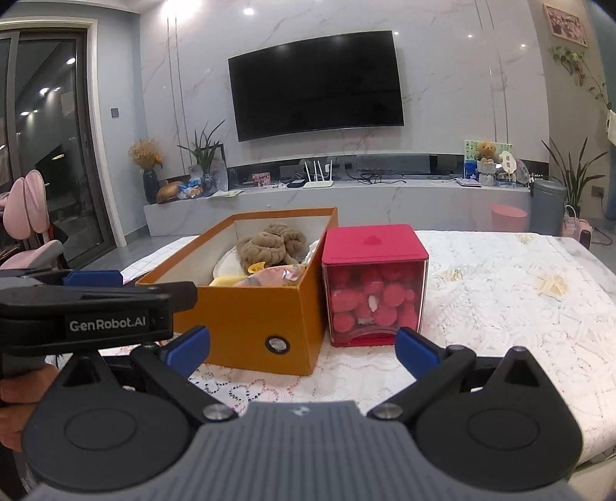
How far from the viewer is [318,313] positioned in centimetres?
34.1

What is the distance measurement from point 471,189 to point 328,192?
0.932m

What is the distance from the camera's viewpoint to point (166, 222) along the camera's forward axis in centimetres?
235.9

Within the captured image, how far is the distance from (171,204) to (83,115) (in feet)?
4.160

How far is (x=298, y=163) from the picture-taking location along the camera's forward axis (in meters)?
2.066

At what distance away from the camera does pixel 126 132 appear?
7.154ft

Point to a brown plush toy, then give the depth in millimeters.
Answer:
(270, 245), 479 millimeters

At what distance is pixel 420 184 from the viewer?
67.10 inches

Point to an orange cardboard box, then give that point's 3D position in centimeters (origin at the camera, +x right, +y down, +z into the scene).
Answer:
(246, 320), at (-6.1, 6.1, 29.7)

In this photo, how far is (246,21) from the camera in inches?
64.52

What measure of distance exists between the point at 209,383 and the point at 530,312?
473 mm

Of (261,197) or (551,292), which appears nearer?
(551,292)

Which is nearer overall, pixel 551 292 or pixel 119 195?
pixel 551 292

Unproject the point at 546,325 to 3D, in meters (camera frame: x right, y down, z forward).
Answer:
(0.359, 0.094, 0.312)

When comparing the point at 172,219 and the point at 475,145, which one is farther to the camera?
the point at 172,219

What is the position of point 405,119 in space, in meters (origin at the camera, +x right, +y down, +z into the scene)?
(0.682, -0.958, 1.709)

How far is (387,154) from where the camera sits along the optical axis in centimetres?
187.7

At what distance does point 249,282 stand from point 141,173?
272.8 cm

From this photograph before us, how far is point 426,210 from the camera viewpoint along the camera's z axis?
5.586 feet
